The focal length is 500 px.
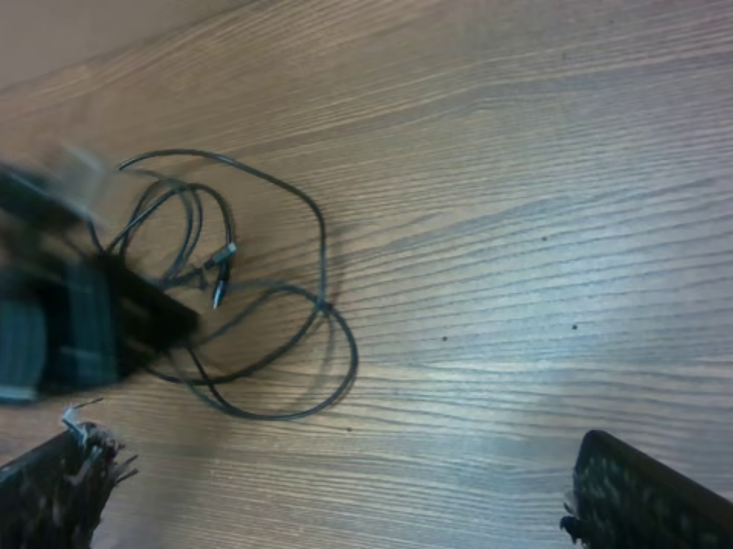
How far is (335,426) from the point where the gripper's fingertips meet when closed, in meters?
0.33

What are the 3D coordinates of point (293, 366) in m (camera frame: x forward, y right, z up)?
(0.431, -0.063, -0.080)

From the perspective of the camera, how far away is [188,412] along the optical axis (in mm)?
464

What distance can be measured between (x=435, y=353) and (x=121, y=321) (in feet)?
0.76

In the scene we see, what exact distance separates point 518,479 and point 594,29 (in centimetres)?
34.1

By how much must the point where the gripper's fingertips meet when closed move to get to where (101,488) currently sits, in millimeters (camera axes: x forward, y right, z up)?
(-8, -44, -4)

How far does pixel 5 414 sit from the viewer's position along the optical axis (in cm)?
55.7

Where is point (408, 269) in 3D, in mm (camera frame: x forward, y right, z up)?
(407, 34, 4)

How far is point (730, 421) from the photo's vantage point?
0.32m

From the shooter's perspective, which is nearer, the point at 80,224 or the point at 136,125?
the point at 80,224

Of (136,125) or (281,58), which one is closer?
(281,58)

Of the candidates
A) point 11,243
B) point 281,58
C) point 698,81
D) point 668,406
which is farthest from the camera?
point 281,58

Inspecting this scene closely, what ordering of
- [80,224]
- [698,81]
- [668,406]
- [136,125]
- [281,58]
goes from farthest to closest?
[136,125] > [281,58] > [698,81] > [668,406] > [80,224]

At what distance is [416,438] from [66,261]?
27.0 cm

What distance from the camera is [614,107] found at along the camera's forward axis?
0.37 metres

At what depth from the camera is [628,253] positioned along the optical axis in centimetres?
35.0

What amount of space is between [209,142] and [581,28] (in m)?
0.35

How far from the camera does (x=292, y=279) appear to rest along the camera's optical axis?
1.459 feet

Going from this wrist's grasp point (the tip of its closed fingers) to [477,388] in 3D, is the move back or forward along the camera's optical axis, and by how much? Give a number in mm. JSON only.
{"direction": "forward", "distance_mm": 278}

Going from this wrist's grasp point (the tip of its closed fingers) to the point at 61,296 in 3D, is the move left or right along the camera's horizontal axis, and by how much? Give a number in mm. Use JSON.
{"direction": "left", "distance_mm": 144}

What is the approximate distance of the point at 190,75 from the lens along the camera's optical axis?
0.53 m

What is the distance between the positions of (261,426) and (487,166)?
0.955 feet

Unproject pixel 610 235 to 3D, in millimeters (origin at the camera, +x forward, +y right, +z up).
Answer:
(356, 172, 28)

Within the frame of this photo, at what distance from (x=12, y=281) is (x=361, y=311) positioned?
0.25 metres

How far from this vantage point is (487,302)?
379 millimetres

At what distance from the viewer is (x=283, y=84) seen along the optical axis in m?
0.48

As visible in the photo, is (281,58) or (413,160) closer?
(413,160)
